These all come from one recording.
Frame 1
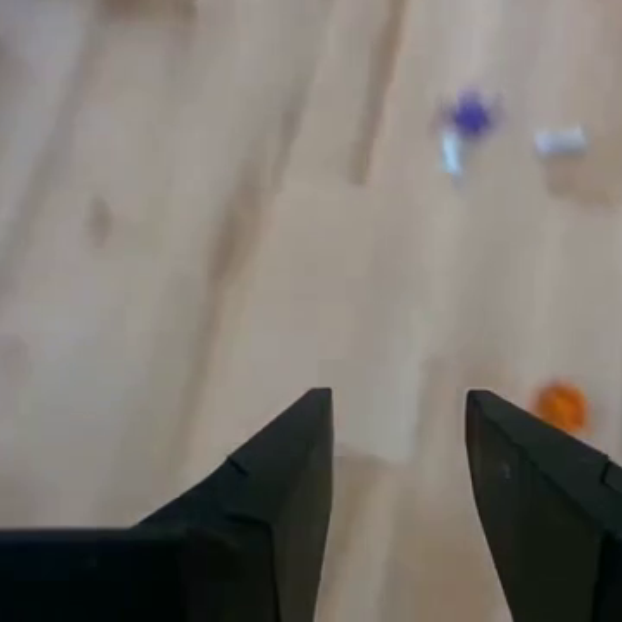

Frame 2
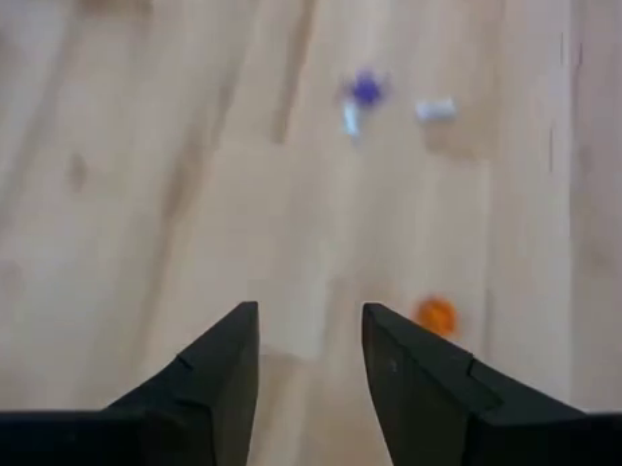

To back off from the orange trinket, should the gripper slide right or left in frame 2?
left
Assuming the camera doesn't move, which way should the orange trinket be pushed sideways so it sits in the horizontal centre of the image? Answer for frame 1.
left
